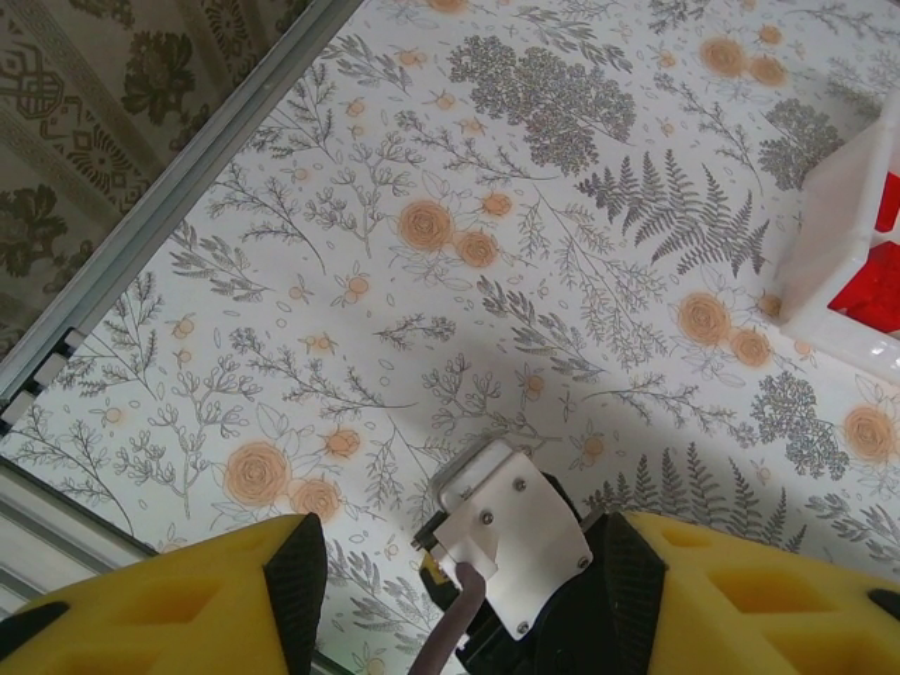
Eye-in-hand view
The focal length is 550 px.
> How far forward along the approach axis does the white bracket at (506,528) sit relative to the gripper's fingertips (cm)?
10.5 centimeters
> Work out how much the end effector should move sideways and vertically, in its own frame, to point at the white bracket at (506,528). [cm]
2.0 centimeters right, then 10.3 centimeters down
